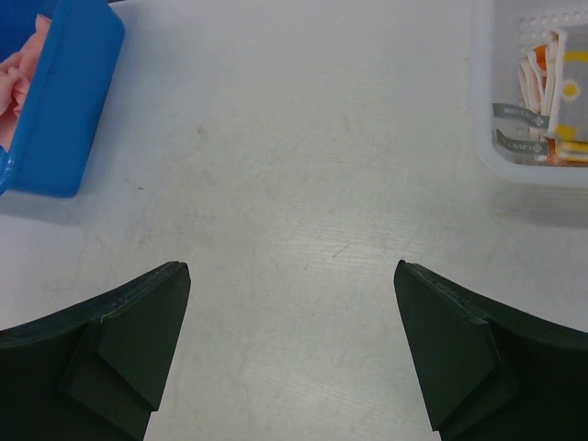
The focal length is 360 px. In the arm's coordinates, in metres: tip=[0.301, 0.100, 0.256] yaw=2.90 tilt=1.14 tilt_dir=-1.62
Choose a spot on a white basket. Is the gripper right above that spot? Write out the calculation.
White basket: pixel (509, 28)
Going straight down, the gripper lands at: (379, 291)
Gap right in the picture ≈ 0.154 m
Gap up in the picture ≈ 0.277 m
Picture right, in the arm's axes = (cos(yaw), sin(yaw)) = (cos(2.90), sin(2.90)) = (-0.971, 0.239)
Picture up, in the arm's axes = (-sin(yaw), cos(yaw)) = (-0.239, -0.971)
Move = gap right × picture right + gap up × picture up = 0.154 × (-0.971, 0.239) + 0.277 × (-0.239, -0.971) = (-0.216, -0.232) m
Target = tip + move = (0.301, 0.100) + (-0.216, -0.232) = (0.085, -0.132) m
Distance to move = √((-0.216)² + (-0.232)²) = 0.317 m
Lined up (within 0.02 m)? 0.317 ≥ 0.02, so no
